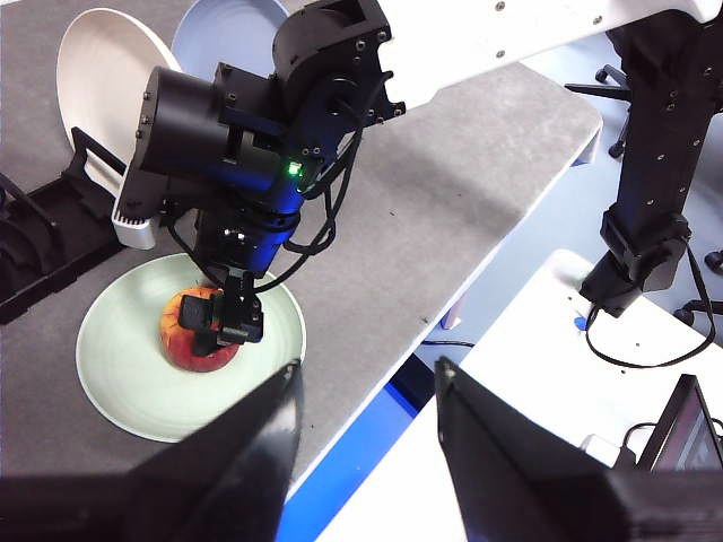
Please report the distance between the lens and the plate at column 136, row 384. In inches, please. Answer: ~18.3 in.
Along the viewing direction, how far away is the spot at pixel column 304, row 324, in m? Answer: ~0.541 m.
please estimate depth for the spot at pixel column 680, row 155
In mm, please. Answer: ~426 mm.
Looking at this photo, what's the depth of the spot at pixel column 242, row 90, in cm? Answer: ~29.6 cm.
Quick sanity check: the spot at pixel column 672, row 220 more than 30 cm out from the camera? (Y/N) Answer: Y.
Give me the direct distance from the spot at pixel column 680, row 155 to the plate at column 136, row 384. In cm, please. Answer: ~50.9 cm.
